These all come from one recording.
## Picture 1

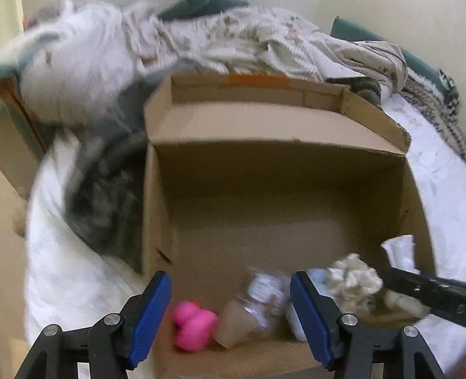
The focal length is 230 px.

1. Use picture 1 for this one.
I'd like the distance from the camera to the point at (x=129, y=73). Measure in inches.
The range from the camera to the point at (x=129, y=73) is 15 inches.
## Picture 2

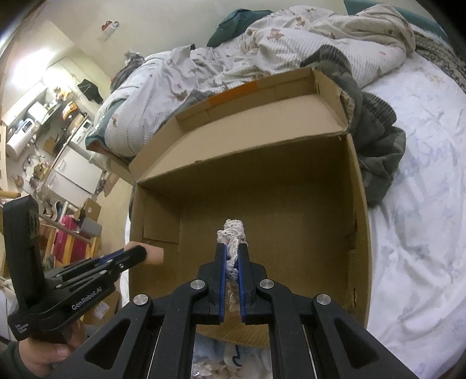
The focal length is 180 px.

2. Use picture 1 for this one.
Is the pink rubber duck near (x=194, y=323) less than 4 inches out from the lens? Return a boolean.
false
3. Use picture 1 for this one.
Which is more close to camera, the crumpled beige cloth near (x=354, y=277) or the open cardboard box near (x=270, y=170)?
Of the crumpled beige cloth near (x=354, y=277) and the open cardboard box near (x=270, y=170), the lower depth value goes to the crumpled beige cloth.
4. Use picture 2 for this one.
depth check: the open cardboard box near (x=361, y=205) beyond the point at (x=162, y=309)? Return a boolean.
true
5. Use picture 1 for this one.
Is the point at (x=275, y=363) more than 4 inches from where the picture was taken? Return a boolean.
true
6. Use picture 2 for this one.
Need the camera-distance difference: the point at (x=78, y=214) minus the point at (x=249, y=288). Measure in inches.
Compared with the point at (x=249, y=288), the point at (x=78, y=214) is farther from the lens by 51 inches.
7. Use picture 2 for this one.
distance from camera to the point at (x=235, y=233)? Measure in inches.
In camera coordinates, the point at (x=235, y=233) has a depth of 5 inches.
